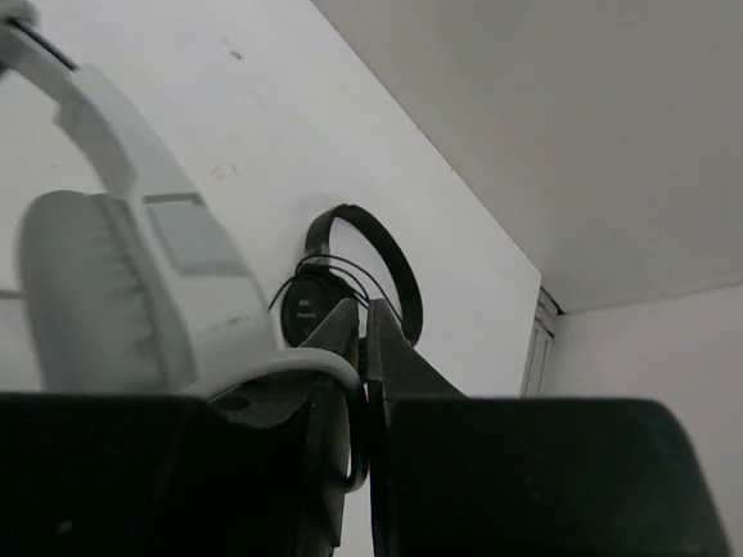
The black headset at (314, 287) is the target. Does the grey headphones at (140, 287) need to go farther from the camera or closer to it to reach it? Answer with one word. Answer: Farther.
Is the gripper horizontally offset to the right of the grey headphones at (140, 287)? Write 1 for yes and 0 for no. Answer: 1
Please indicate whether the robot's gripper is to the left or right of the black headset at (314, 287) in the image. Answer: Right.
